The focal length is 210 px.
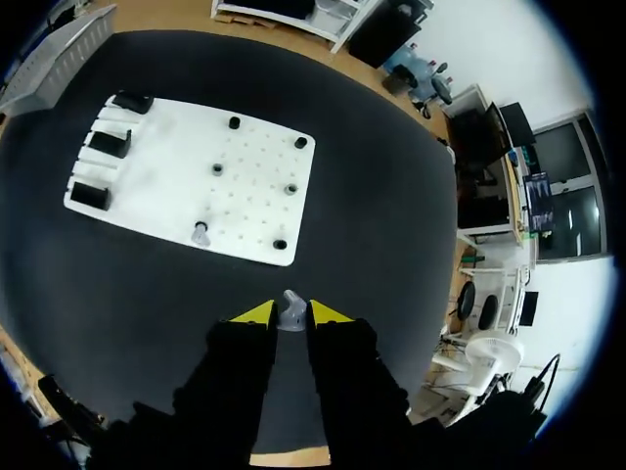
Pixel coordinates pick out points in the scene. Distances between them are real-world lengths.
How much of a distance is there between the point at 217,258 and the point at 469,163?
1794 mm

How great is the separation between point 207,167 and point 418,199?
0.325 meters

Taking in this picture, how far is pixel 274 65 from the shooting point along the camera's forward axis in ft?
0.790

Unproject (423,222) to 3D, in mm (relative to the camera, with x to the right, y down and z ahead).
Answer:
(215, -10, 316)

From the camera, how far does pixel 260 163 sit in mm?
215

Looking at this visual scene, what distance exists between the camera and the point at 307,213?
0.236 m

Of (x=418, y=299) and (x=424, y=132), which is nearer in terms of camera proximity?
(x=418, y=299)

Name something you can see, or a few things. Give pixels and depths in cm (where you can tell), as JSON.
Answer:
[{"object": "stands", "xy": [111, 144]}, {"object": "board", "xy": [157, 171], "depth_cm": 17.3}, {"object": "earbud", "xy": [290, 308]}]

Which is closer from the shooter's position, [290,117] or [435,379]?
[290,117]

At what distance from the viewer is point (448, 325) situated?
1527mm

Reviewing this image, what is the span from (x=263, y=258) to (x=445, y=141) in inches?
94.03

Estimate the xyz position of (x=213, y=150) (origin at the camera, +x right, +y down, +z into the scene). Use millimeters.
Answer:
(-92, -84, 197)

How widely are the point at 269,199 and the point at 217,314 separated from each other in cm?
13.4

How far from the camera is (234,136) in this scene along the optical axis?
0.207 metres

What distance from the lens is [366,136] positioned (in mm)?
284

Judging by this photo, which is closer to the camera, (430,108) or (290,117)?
(290,117)

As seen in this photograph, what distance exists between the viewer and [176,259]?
18.1 centimetres

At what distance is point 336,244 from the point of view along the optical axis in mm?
247
